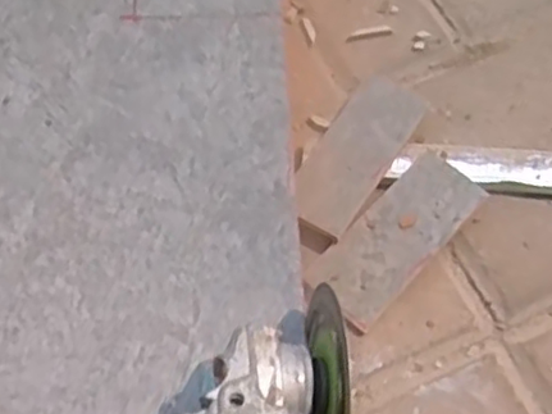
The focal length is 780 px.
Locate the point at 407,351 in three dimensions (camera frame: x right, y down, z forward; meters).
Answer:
(0.088, 0.096, 0.517)

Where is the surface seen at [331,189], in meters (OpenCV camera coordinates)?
(0.039, -0.013, 0.554)

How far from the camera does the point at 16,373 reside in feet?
1.410

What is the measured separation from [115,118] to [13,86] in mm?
79

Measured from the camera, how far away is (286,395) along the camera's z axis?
36.8cm

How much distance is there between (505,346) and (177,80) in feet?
0.929

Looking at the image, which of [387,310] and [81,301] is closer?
[81,301]

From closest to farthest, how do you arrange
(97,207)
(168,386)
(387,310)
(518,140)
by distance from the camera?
(168,386) → (97,207) → (387,310) → (518,140)

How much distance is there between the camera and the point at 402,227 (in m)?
0.541

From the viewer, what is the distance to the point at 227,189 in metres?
0.483

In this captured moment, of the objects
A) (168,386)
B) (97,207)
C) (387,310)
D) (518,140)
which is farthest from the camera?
(518,140)

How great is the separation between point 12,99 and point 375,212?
0.260m

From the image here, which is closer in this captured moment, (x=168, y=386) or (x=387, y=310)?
(x=168, y=386)

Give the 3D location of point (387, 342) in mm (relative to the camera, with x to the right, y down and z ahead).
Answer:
(75, 91, 520)

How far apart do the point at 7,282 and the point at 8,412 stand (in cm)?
7.7

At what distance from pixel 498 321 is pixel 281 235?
0.562 feet

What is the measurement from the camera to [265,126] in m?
0.506

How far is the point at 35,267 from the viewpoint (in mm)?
461

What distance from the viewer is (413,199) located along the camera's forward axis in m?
0.548

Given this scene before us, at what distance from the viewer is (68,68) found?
535 millimetres

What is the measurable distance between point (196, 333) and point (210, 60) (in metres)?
0.197

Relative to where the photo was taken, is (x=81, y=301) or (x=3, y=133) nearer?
(x=81, y=301)

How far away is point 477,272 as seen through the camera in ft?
1.782
